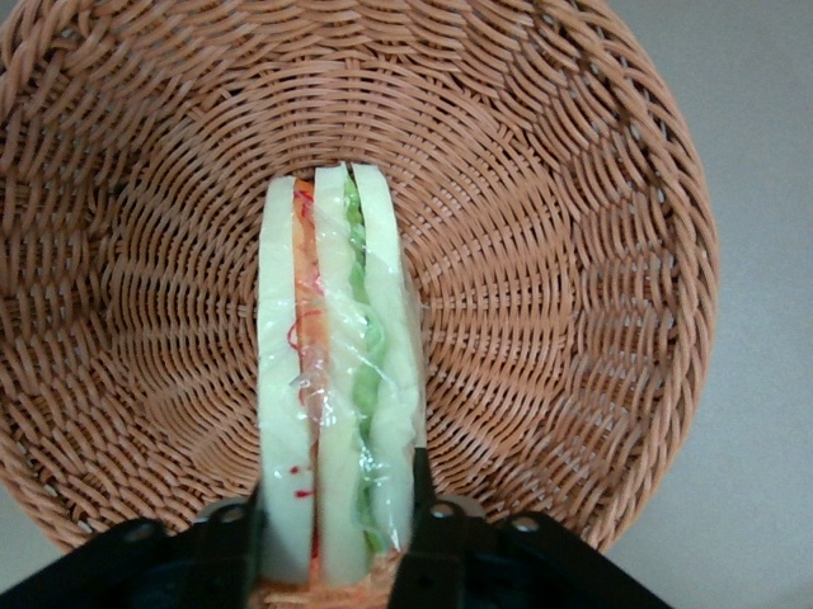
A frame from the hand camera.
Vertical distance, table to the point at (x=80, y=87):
41mm
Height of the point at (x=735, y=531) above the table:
0mm
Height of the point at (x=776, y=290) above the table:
0mm
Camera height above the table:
232mm
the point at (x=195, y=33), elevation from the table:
30mm
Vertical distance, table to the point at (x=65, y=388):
35mm
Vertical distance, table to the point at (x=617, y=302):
28mm
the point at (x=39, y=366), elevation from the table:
38mm
